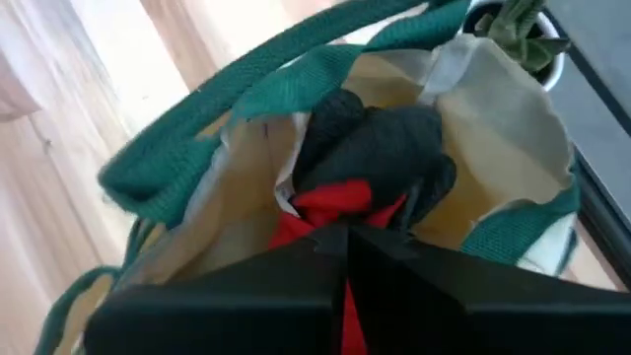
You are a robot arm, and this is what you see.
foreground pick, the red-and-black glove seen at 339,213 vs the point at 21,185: the red-and-black glove seen at 339,213
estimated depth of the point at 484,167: 0.12 m
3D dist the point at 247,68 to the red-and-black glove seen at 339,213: 0.06 m
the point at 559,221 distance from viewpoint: 0.11 m
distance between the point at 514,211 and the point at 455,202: 0.02 m
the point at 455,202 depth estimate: 0.12 m
